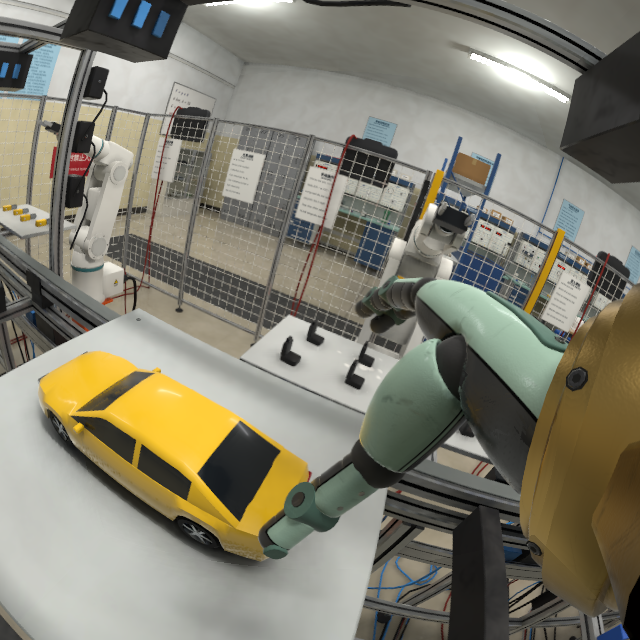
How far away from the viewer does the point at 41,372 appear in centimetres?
26.8

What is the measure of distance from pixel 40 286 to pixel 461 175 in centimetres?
281.2

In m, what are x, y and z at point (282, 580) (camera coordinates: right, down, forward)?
(-0.029, 0.200, 0.185)

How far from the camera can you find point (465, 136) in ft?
13.73

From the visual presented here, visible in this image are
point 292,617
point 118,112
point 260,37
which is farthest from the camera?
point 260,37

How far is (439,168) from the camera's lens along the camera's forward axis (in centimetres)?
450.4

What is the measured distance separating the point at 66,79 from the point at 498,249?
250.17 inches

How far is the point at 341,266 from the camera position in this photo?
4687 mm

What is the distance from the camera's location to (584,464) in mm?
27

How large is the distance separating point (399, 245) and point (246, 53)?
228.58 inches

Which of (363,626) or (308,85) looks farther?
(308,85)

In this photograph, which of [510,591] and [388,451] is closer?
[388,451]

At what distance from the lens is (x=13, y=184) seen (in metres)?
2.08

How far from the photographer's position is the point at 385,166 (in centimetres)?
149.5

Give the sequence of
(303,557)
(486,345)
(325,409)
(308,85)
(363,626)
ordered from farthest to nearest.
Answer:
(308,85)
(363,626)
(325,409)
(303,557)
(486,345)

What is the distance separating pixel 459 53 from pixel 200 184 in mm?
3188

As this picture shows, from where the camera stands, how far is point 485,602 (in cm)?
20.2

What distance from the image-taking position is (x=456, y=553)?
1.027 feet

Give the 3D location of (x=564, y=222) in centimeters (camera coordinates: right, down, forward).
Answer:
(416.2, -166.0, 410.3)

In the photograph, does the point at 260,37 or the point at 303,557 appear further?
the point at 260,37

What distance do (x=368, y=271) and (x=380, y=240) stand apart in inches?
24.11

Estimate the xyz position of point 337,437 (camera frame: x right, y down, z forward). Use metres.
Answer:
(0.020, 0.138, 0.354)

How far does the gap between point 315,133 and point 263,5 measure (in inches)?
101.74
